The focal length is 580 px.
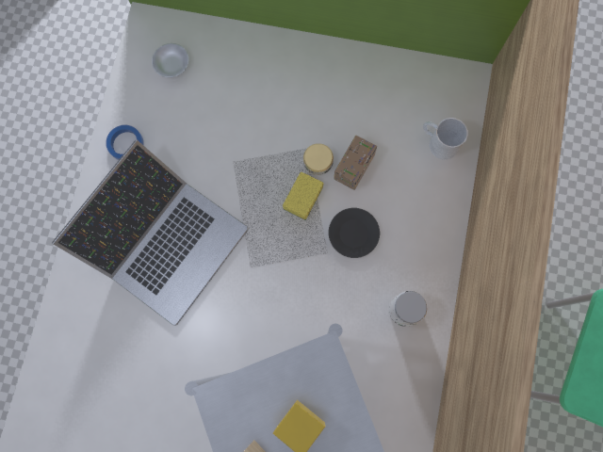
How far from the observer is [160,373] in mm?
1542

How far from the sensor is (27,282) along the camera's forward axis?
8.204ft

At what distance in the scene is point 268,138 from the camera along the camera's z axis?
1675mm

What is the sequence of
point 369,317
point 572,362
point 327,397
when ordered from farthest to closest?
1. point 572,362
2. point 369,317
3. point 327,397

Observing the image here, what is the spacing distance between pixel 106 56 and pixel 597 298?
2320mm

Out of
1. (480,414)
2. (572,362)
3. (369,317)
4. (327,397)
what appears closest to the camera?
(327,397)

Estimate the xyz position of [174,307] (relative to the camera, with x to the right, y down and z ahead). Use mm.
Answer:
(-344, 222, 1566)

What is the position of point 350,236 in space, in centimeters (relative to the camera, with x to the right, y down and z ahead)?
(13.5, 3.0, 160.1)

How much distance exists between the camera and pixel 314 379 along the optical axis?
87.2 centimetres

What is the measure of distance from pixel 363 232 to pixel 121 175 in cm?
66.6

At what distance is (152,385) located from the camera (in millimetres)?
1536

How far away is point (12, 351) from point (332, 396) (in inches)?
80.32

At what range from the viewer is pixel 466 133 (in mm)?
1552

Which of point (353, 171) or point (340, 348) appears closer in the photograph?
point (340, 348)

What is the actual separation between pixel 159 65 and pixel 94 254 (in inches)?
23.87

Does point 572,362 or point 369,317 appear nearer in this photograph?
point 369,317

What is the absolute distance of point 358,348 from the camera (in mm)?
1539

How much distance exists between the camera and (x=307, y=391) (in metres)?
0.87

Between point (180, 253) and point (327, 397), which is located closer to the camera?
point (327, 397)

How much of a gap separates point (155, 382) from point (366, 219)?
719 mm

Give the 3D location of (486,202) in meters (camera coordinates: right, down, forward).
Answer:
(0.460, -0.057, 1.430)

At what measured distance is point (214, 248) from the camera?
159.7cm

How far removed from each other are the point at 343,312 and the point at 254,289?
250 mm
